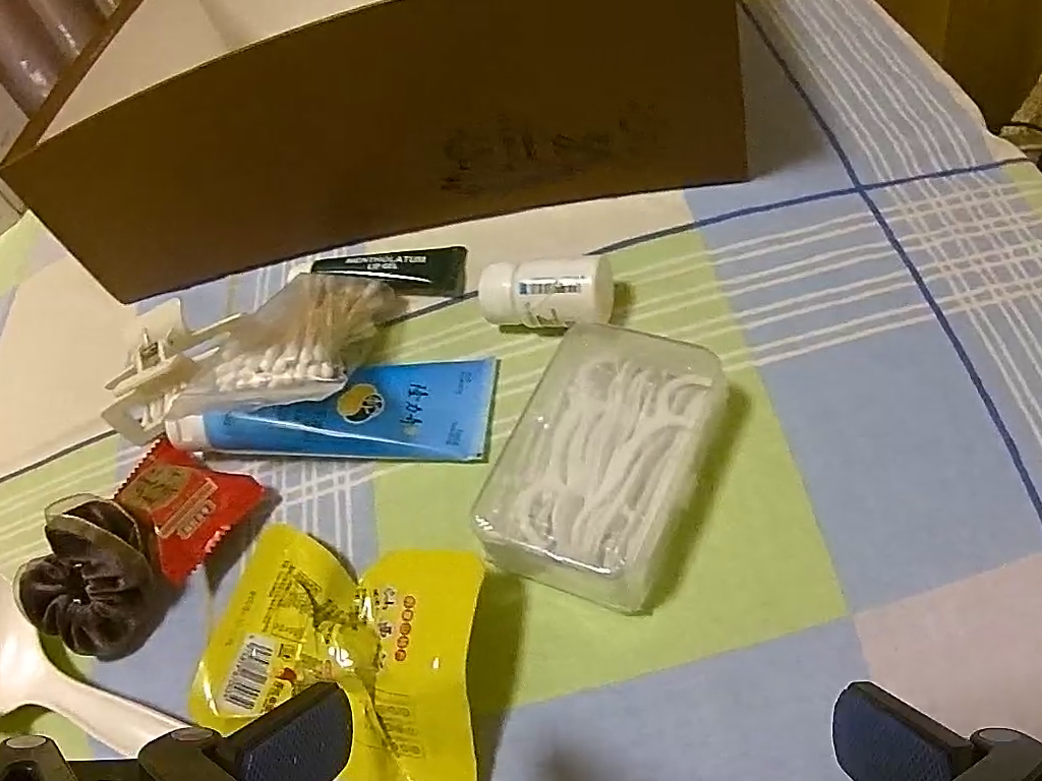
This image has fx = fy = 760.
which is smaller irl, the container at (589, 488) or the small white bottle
the small white bottle
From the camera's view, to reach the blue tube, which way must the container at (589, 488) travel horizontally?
left
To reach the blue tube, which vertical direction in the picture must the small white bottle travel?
down
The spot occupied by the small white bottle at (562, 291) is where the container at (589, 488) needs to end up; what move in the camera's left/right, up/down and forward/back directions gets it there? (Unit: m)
0.010 meters to the left, 0.073 meters up, 0.038 meters forward
